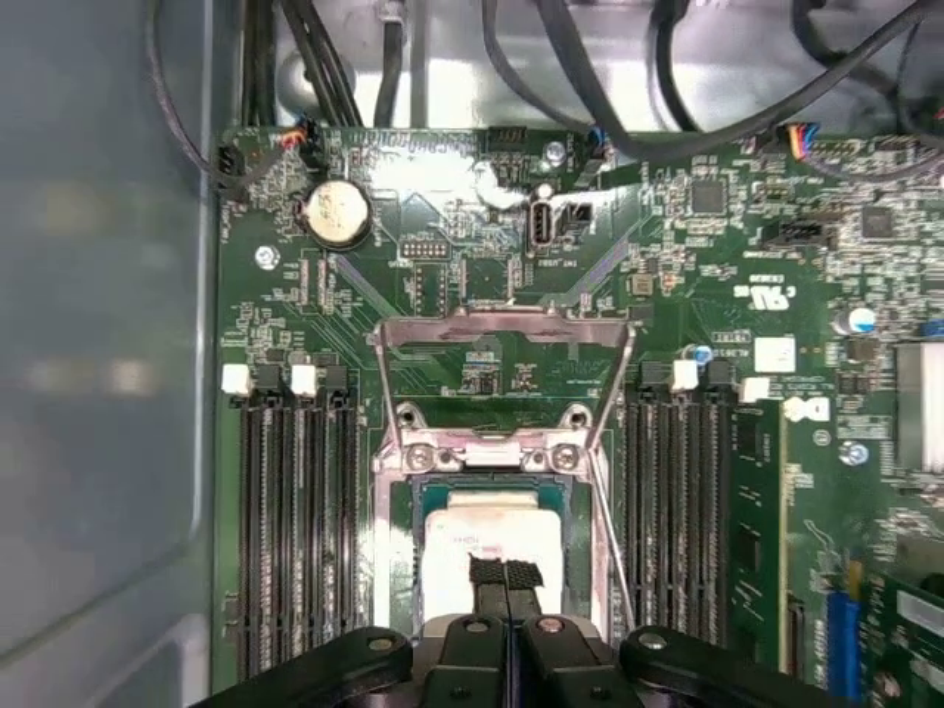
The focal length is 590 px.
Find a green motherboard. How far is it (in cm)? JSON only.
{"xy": [499, 266], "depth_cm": 19.4}
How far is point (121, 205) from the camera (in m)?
0.141
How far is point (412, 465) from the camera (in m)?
0.187
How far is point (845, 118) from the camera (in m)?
0.210
